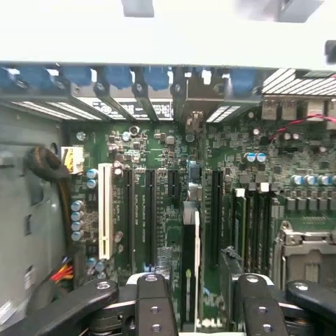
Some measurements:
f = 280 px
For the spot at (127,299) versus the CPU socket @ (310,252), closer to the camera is the spot at (127,299).
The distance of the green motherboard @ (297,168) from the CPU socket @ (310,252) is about 3.2 inches.
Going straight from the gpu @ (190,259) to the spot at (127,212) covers 3.6 inches.
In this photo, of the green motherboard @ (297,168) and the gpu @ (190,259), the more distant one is the green motherboard.
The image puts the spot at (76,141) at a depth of 10.2 inches.
